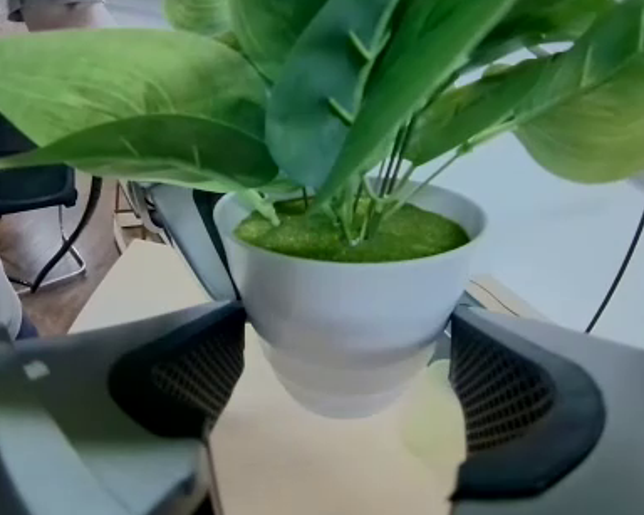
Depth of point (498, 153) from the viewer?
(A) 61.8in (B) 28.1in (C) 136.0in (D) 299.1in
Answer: B
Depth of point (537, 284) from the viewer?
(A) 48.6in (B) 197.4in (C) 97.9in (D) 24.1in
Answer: D
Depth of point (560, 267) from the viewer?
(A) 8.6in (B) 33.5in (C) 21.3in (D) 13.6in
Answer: C
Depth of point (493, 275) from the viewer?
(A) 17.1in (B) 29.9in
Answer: B
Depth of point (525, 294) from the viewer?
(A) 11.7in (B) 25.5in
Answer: B
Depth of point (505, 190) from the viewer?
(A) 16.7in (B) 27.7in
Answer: B
